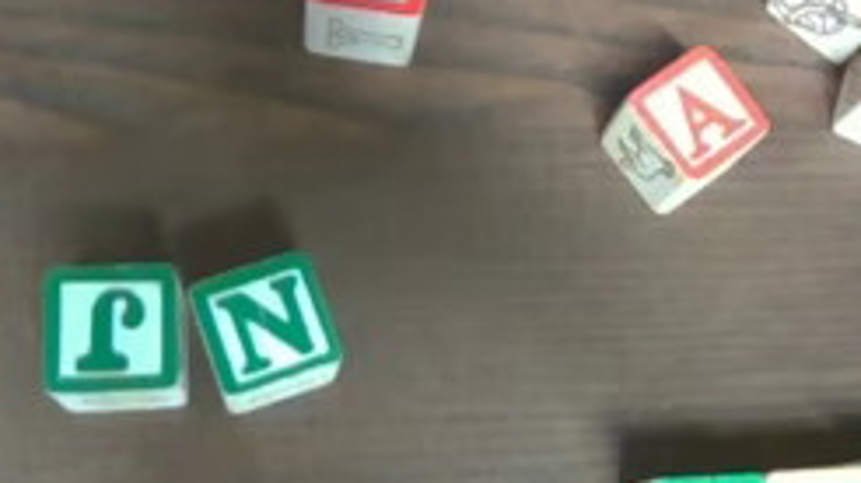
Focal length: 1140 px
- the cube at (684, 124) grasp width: 40 mm
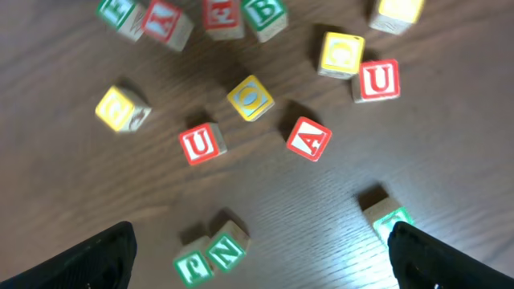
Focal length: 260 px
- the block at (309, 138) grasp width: 31 mm
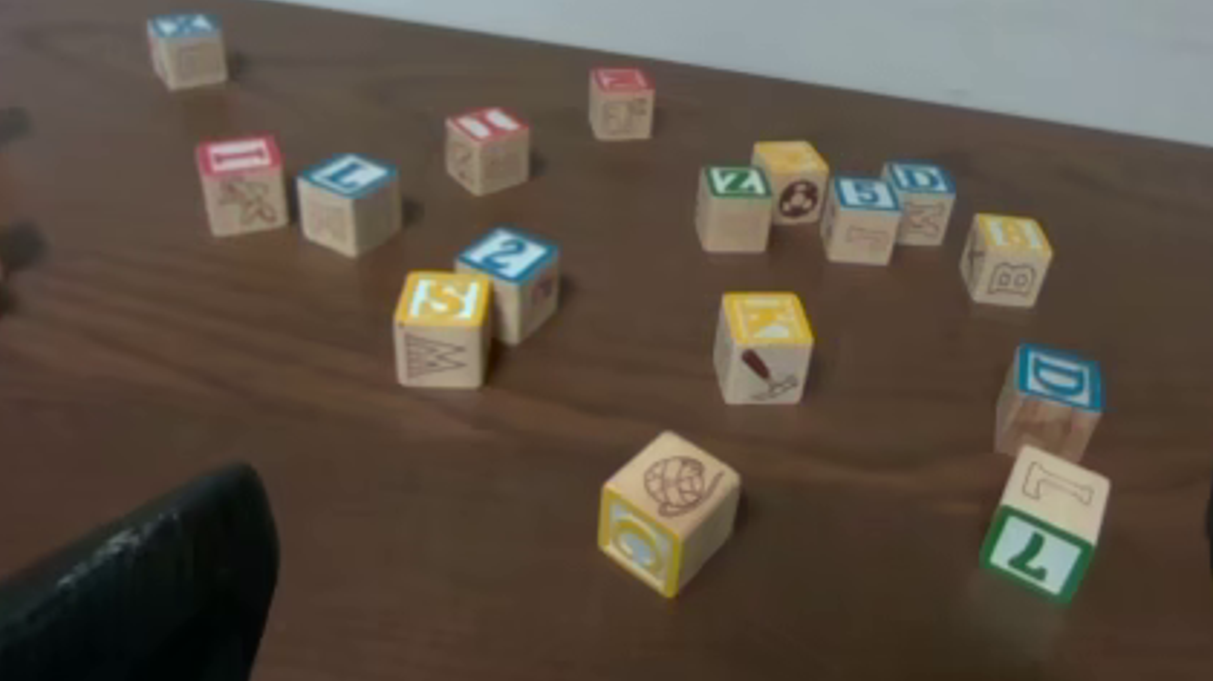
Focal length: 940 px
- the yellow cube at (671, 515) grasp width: 39 mm
